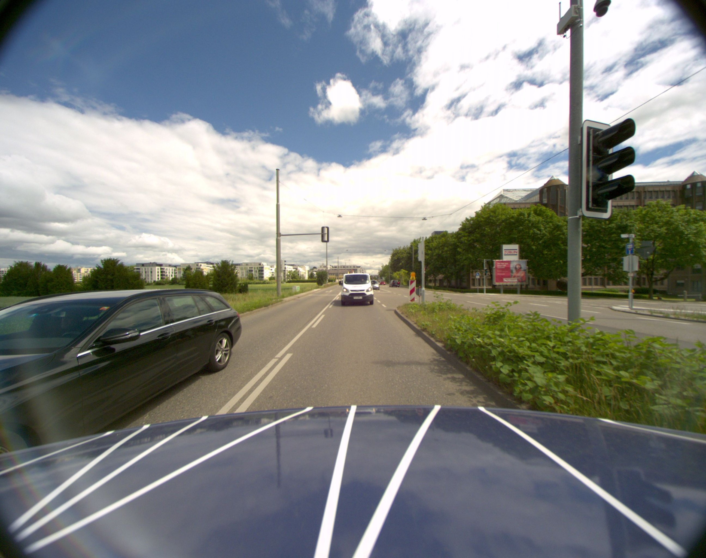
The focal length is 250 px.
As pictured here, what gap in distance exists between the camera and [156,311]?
3.38 m

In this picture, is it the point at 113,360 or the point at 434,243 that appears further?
the point at 434,243

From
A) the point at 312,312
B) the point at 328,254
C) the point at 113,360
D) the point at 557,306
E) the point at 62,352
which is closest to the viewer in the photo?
the point at 113,360

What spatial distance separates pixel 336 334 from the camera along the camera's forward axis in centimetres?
774

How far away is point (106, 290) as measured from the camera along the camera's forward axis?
33509 millimetres

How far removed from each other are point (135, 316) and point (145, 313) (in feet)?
0.76

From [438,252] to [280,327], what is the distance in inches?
1687

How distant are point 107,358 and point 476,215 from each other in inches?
2035

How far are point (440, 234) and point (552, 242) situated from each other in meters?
19.9

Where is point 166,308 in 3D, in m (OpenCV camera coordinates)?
(-2.66, 0.38, 3.51)

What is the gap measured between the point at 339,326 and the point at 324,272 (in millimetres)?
43752

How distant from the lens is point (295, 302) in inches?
721

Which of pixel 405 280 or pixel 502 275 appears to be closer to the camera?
pixel 502 275

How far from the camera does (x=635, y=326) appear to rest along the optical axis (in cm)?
846

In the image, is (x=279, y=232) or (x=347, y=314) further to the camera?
(x=279, y=232)

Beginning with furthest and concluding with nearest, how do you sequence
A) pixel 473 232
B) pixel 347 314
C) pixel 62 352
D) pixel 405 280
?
pixel 405 280 > pixel 473 232 > pixel 347 314 > pixel 62 352

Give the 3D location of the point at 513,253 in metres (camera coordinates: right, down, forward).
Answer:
(21.14, -3.81, 33.06)

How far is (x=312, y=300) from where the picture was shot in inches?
794

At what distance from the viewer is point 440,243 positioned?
1951 inches

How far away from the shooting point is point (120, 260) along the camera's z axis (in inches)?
1356

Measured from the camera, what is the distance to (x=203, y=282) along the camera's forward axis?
33.7m

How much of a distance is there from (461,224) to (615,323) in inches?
1566

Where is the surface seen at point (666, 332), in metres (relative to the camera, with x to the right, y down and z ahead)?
(9.33, 1.52, 7.41)
